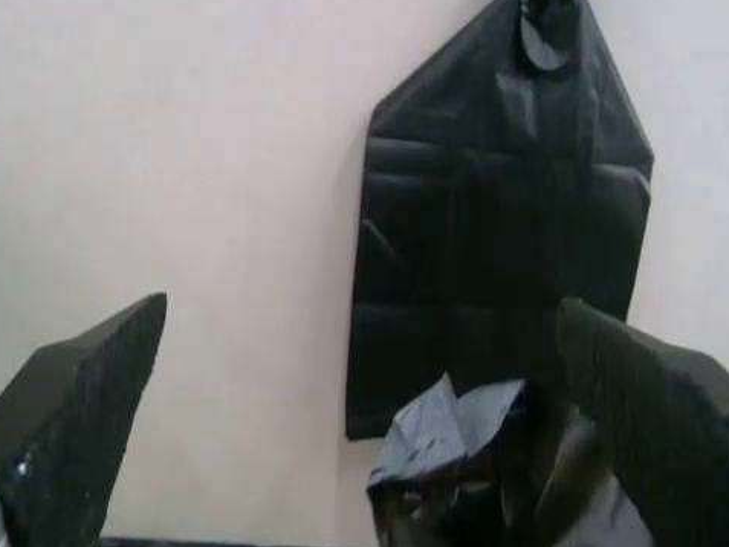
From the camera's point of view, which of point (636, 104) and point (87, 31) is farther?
point (636, 104)

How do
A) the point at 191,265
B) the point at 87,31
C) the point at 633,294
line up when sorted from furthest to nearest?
the point at 633,294, the point at 191,265, the point at 87,31

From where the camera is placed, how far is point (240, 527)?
59.2 centimetres

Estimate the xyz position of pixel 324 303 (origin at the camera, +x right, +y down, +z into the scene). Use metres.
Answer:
(-0.042, 0.024, 0.516)

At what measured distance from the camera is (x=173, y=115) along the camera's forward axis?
444 millimetres

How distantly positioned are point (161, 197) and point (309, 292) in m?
0.162

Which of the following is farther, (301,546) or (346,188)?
(301,546)

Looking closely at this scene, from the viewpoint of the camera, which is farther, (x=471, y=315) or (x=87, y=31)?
(x=471, y=315)

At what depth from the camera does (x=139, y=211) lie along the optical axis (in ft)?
1.508

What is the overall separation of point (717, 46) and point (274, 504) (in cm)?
58.6

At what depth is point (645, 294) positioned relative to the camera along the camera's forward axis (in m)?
0.570

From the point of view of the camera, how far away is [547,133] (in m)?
0.486

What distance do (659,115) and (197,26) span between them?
0.448 metres

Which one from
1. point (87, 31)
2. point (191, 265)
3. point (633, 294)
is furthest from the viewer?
point (633, 294)

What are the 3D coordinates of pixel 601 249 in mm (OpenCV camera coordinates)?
(241, -17, 528)

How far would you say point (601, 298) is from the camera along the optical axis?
0.542 m

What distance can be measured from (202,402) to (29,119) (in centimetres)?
26.6

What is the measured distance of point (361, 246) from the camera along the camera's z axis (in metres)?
0.475

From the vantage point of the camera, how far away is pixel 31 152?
0.430m

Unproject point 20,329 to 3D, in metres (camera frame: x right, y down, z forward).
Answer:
(-0.349, 0.042, 0.467)

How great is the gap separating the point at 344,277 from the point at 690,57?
0.366 metres

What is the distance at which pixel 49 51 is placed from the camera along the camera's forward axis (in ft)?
1.356

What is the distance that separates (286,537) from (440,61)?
1.485ft
